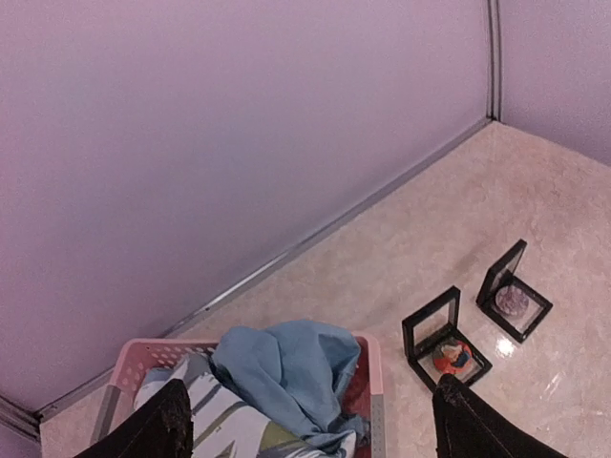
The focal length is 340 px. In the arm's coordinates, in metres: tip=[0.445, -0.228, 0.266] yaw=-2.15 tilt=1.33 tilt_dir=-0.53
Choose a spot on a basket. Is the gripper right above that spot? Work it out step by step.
Basket: at (140, 355)
Where the gripper would land: below the picture
Error right in the picture ≈ -0.251 m
Error up in the picture ≈ 0.135 m
Picture right, in the arm's axes = (cos(yaw), sin(yaw)) = (cos(-2.15), sin(-2.15)) = (-0.547, -0.837)
Picture up, in the arm's axes = (-sin(yaw), cos(yaw)) = (0.837, -0.547)
Move = error right × picture right + error up × picture up = -0.251 × (-0.547, -0.837) + 0.135 × (0.837, -0.547) = (0.250, 0.136) m
Target = tip + move = (0.445, -0.228) + (0.250, 0.136) = (0.695, -0.092) m
Distance to move = √(0.250² + 0.136²) = 0.285 m
Lined up (within 0.02 m)? 0.285 ≥ 0.02, so no
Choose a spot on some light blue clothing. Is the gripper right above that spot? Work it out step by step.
Light blue clothing: at (291, 369)
Where the gripper would land: below the picture
Error right in the picture ≈ -0.056 m
Error up in the picture ≈ 0.098 m
Picture right, in the arm's axes = (cos(yaw), sin(yaw)) = (cos(-2.15), sin(-2.15)) = (-0.547, -0.837)
Picture up, in the arm's axes = (-sin(yaw), cos(yaw)) = (0.837, -0.547)
Move = error right × picture right + error up × picture up = -0.056 × (-0.547, -0.837) + 0.098 × (0.837, -0.547) = (0.113, -0.007) m
Target = tip + move = (0.445, -0.228) + (0.113, -0.007) = (0.558, -0.235) m
Distance to move = √(0.113² + (-0.007)²) = 0.113 m
Lined up (within 0.02 m)? 0.113 ≥ 0.02, so no
